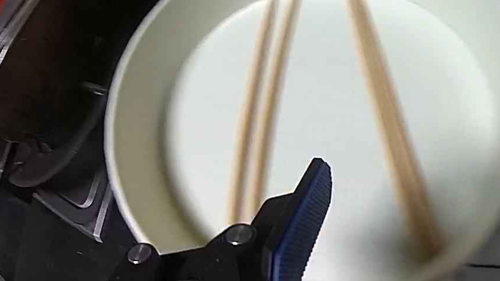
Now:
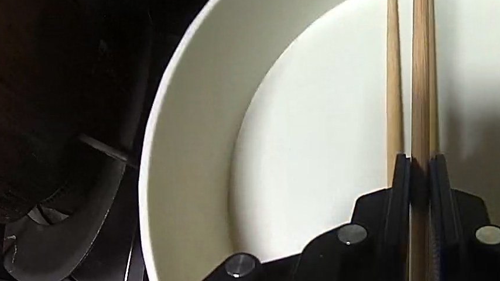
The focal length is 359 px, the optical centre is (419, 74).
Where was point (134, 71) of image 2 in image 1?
[116, 50]
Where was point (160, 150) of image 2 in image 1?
[125, 79]
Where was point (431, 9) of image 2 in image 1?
[292, 11]
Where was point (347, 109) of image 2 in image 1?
[233, 71]
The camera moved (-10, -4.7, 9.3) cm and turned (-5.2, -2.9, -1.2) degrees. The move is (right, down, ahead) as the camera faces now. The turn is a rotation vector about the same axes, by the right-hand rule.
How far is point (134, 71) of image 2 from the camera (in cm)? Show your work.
Same point in image 1: (116, 50)
Lens distortion: too large to triangulate
Depth ≈ 15.1 cm
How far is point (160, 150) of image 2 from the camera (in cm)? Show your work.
Same point in image 1: (125, 79)
Lens distortion: too large to triangulate
Depth ≈ 10.6 cm
